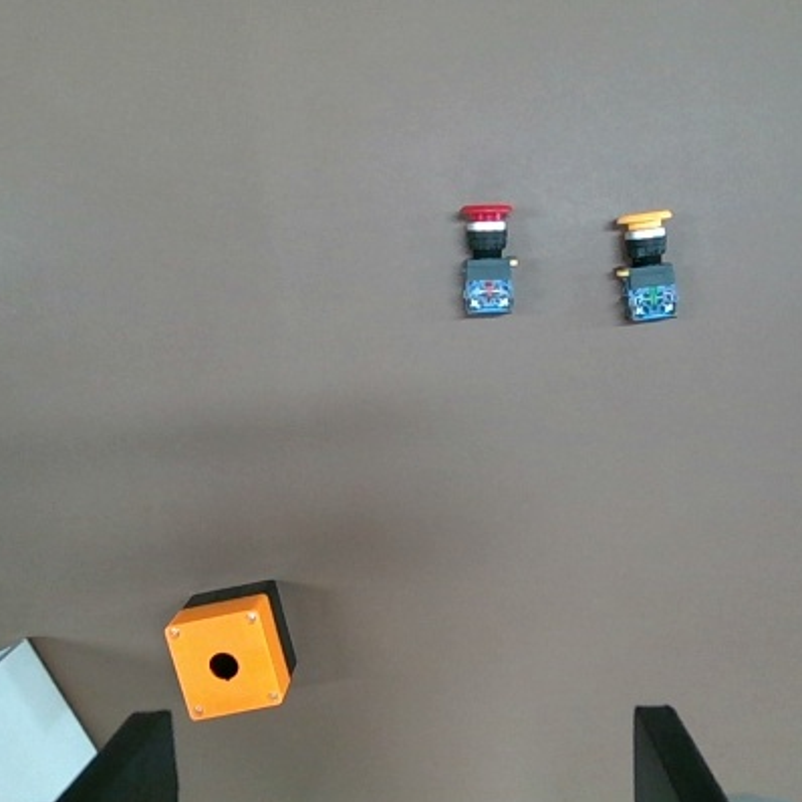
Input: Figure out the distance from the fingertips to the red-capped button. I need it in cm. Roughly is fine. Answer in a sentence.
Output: The gap between the jaw tips and the red-capped button is about 44 cm.
